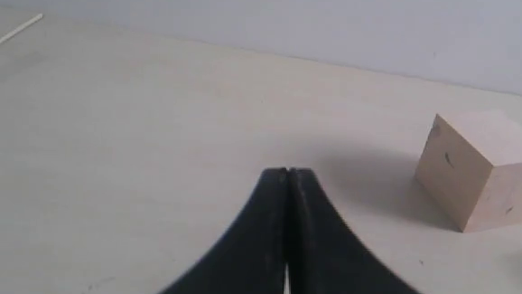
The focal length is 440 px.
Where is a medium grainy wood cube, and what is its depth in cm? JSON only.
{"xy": [482, 166], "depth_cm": 38.9}
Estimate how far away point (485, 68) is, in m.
0.689
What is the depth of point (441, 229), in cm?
41.4
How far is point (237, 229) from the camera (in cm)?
8.5
